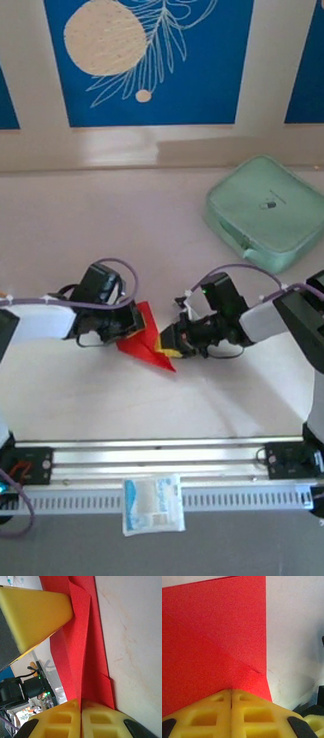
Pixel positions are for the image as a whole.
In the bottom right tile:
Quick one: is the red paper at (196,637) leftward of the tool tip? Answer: Yes
